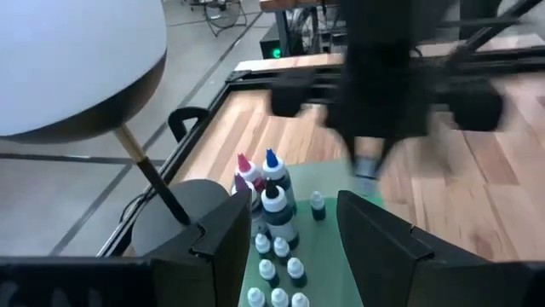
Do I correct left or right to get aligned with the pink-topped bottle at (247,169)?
left

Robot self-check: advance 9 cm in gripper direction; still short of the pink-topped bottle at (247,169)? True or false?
true

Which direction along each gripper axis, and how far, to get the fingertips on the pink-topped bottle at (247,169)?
left by 4.4 cm, down by 7.7 cm, forward by 22.2 cm

